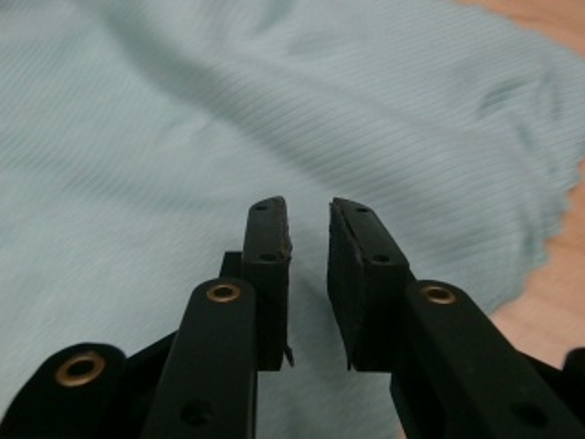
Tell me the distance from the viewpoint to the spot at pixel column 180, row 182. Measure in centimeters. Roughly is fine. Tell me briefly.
Somewhere near 14 centimeters.

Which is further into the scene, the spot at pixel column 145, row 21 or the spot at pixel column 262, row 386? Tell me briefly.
The spot at pixel column 145, row 21 is deeper.

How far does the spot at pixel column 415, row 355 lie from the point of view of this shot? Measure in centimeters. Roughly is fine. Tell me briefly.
Estimated at 7 centimeters.

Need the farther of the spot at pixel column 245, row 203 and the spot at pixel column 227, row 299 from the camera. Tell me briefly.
The farther one is the spot at pixel column 245, row 203.

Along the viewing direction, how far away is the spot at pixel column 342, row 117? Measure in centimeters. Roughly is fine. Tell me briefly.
About 15 centimeters.

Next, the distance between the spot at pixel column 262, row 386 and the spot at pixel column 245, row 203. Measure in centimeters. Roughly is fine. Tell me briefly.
Roughly 6 centimeters.

